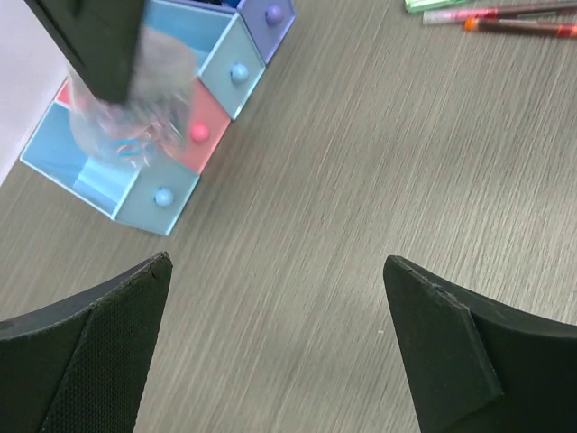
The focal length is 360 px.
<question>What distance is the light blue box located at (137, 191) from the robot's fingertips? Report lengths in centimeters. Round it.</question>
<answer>around 22 centimeters</answer>
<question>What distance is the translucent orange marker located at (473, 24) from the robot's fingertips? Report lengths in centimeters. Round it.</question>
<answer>around 33 centimeters</answer>
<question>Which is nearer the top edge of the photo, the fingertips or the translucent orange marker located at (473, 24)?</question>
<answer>the translucent orange marker located at (473, 24)</answer>
